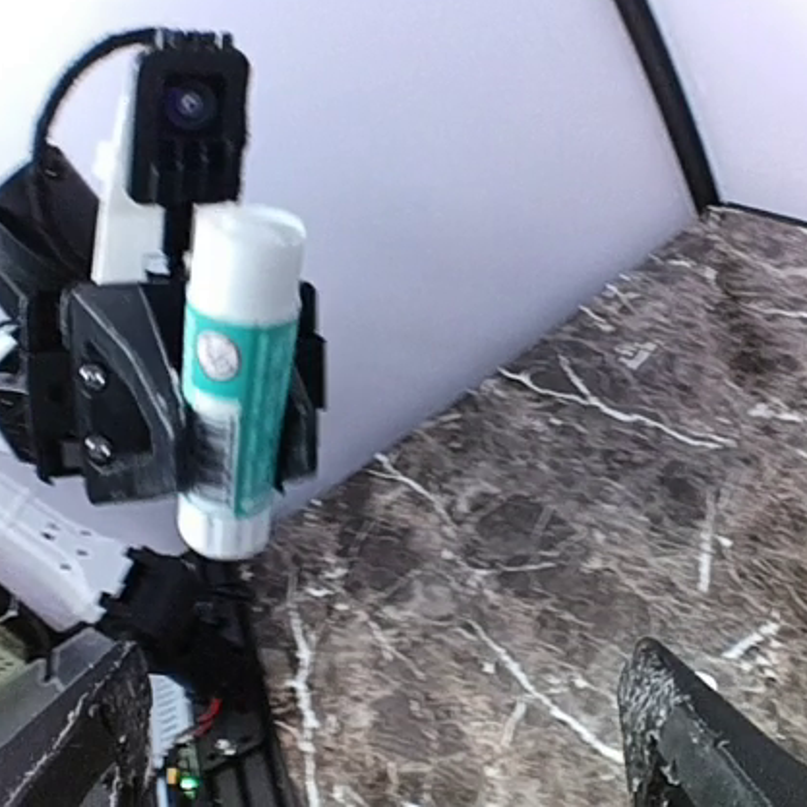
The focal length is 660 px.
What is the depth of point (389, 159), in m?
0.653
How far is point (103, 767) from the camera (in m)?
0.061
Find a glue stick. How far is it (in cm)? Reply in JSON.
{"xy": [242, 298], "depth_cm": 12.3}
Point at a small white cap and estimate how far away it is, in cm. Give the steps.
Pixel: (221, 537)
Edges: (178, 524), (268, 539)
Span in the image = √((268 - 178)² + (539 - 524)²) = 91 px
Real span ≈ 2.2 cm
Depth = focal length · real span / span in the image = 660 · 2.2 / 91 = 16.0 cm
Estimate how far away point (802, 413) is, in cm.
44.8
